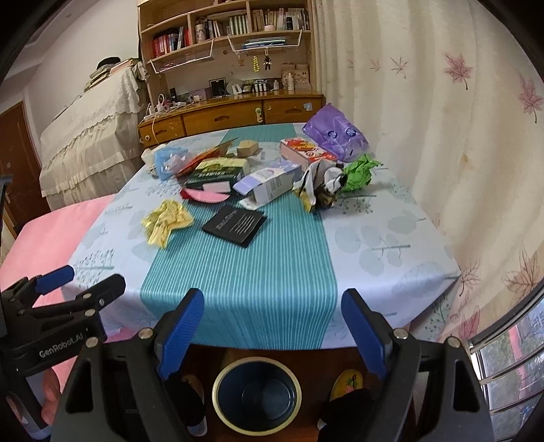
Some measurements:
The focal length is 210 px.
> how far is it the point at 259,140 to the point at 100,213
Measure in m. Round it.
Best guess: 0.67 m.
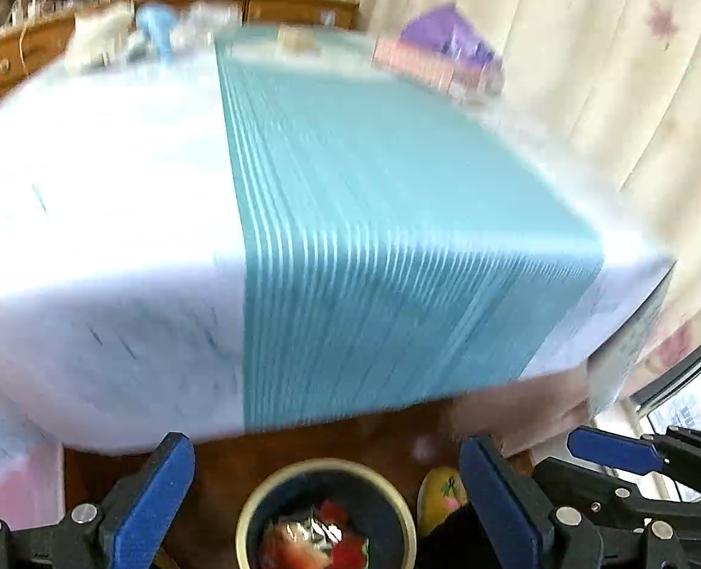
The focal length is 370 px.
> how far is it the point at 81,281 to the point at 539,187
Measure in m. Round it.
Best guess: 0.27 m.
